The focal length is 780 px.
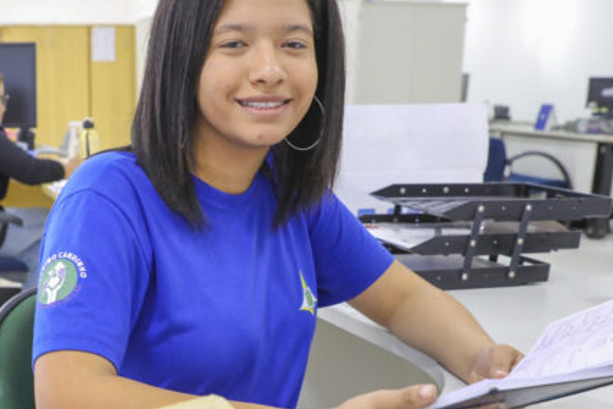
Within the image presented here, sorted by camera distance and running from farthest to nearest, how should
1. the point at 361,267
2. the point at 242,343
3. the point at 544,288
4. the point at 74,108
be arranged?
the point at 74,108 > the point at 544,288 > the point at 361,267 > the point at 242,343

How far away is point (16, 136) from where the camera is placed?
14.7 ft

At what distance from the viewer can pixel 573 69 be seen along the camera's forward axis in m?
9.18

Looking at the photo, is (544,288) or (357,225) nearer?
(357,225)

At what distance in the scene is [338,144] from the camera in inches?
44.3

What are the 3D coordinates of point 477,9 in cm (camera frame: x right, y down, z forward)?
(211, -242, 1028)

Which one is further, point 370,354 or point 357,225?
point 370,354

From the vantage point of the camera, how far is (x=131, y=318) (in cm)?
91

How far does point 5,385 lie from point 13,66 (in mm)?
3177

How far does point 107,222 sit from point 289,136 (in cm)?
33

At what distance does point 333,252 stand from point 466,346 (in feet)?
0.78

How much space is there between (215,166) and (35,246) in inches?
85.9

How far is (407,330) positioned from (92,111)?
489cm

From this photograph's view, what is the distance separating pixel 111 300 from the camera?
2.73 ft

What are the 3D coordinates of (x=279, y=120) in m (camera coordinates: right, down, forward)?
(-0.03, -0.10, 0.96)

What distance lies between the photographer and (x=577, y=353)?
2.44 ft

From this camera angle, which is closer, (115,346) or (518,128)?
(115,346)

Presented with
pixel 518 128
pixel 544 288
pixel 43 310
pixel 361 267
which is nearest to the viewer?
pixel 43 310

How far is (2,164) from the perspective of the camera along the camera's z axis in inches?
113

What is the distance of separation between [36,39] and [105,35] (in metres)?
0.51

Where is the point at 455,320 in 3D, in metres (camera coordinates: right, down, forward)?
(0.21, 0.17, 1.14)

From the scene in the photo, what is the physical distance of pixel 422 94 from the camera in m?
4.31

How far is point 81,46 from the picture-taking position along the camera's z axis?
5618mm
